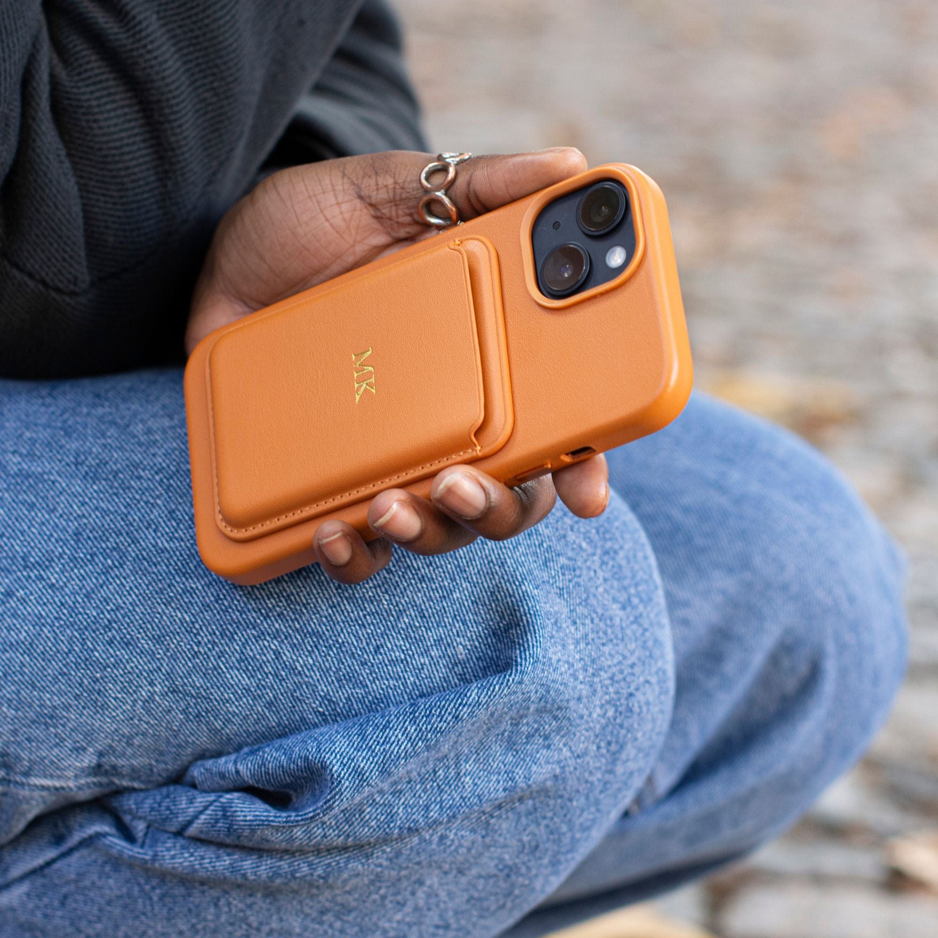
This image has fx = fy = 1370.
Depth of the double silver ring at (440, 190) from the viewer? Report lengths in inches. 15.5
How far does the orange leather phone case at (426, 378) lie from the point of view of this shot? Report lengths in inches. 14.6
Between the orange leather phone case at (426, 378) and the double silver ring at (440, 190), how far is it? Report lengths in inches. 2.4
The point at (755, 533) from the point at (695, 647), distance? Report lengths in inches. 1.6
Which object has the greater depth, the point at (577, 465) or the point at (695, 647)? point at (695, 647)
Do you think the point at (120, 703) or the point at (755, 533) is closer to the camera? point at (120, 703)
